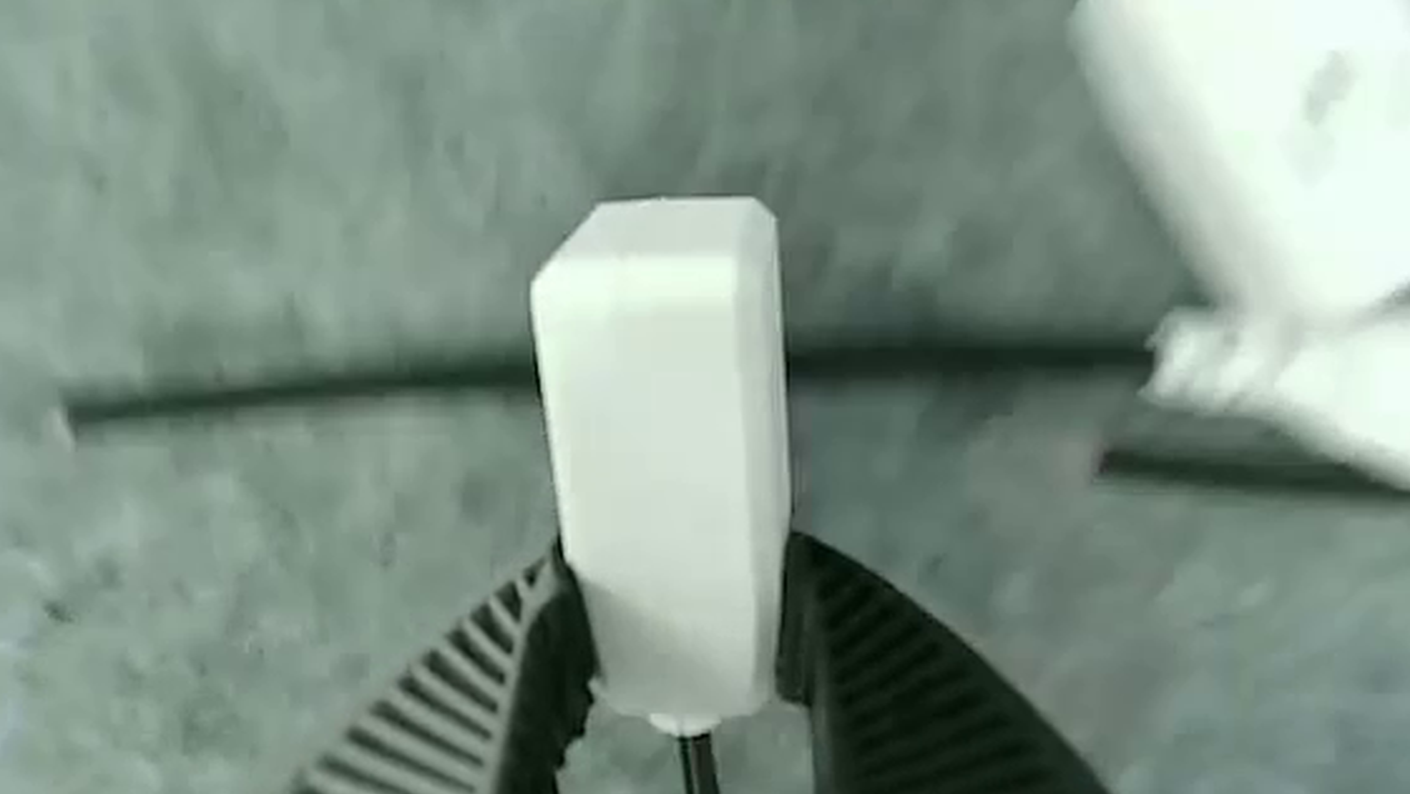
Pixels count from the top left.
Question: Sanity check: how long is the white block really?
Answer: 5.8 centimeters.

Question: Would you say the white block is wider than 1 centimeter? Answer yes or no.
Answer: Yes.

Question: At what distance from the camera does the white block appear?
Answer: 10.8 centimeters.

